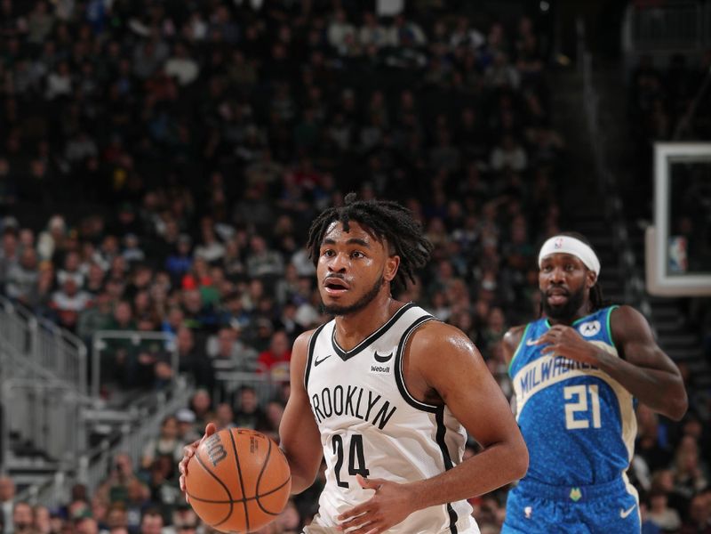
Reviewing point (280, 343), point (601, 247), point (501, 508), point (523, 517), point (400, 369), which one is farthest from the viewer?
point (601, 247)

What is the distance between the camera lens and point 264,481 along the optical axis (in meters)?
4.17

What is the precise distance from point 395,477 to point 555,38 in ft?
60.3

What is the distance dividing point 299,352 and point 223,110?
505 inches

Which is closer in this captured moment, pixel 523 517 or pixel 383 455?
pixel 383 455

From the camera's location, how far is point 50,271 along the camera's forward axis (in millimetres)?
13547

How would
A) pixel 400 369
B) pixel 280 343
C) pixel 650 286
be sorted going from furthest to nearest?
pixel 280 343 > pixel 650 286 > pixel 400 369

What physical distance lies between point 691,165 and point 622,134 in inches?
359

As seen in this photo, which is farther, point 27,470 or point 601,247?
point 601,247

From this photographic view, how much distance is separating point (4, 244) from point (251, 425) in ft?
14.3

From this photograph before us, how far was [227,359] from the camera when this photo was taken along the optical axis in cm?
1238

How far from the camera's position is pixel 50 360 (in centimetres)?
1280

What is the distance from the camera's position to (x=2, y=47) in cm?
1741

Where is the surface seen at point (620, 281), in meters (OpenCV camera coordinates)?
(3.59, 0.20, 15.60)

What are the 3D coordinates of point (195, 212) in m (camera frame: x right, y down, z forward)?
(-2.17, -0.74, 15.69)

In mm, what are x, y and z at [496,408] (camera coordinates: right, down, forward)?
(483, 483, 3953)

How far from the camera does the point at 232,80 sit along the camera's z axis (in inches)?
684

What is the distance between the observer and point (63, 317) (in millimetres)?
13125

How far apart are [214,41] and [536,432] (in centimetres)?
1338

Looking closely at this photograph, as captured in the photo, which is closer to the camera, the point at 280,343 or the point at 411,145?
the point at 280,343

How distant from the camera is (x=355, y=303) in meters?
4.18

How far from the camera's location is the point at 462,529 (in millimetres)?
4199

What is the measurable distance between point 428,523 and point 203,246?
10976 millimetres
